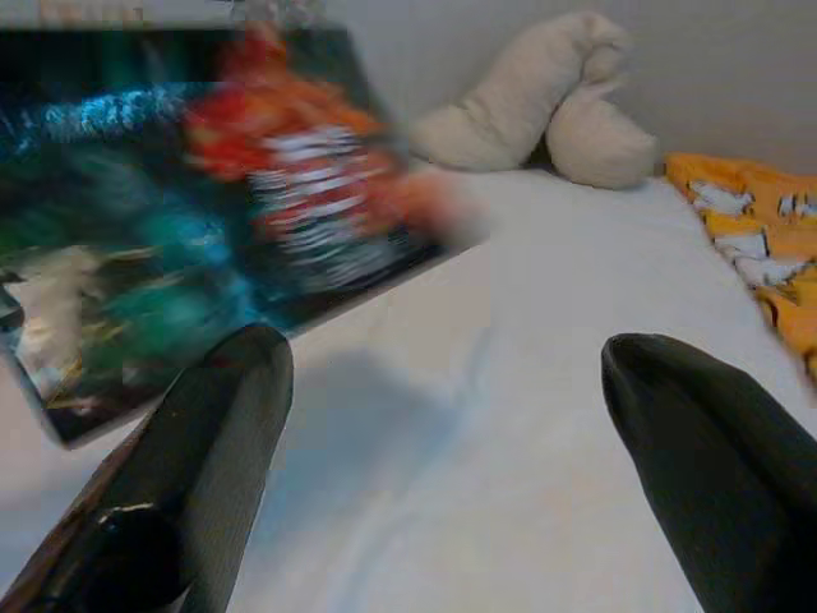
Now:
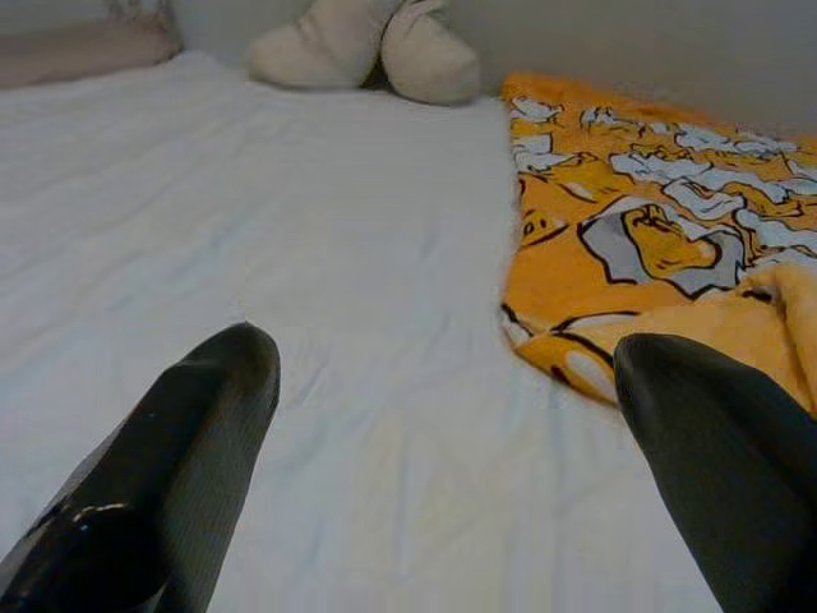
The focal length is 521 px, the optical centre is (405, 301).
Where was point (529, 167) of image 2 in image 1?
[765, 282]
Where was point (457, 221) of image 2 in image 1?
[719, 355]
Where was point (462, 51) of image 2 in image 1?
[640, 136]
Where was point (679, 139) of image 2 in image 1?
out of view
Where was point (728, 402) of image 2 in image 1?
on the gripper
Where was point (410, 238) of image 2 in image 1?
hidden
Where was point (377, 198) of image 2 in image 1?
[612, 318]
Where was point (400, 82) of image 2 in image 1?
[567, 164]
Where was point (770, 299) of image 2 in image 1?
out of view
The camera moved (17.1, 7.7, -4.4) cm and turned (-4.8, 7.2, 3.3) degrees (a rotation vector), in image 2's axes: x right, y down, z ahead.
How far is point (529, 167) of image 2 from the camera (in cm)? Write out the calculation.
Same point in image 1: (765, 282)
Lens distortion: small
Corrected for the turn = (765, 282) rotated by (4.8, -7.2, -3.3) degrees = (675, 223)
Shift in x = 675 - 529 = 146 px
Pixels from centre = 675 - 405 = 270 px
Depth = (focal length * move right - pixels from centre * move ahead) / shift = (521 * 17.1 - 270 * (-4.4)) / 146 = (8909.1 - (-1188)) / 146 = 10097.1 / 146 = 69.2 cm
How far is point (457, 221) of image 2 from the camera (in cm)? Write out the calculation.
Same point in image 1: (719, 355)
Lens distortion: small
Corrected for the turn = (719, 355) rotated by (4.8, -7.2, -3.3) degrees = (636, 294)
Shift in x = 636 - 457 = 179 px
Pixels from centre = 636 - 405 = 231 px
Depth = (focal length * move right - pixels from centre * move ahead) / shift = (521 * 17.1 - 231 * (-4.4)) / 179 = (8909.1 - (-1016.4)) / 179 = 9925.5 / 179 = 55.4 cm
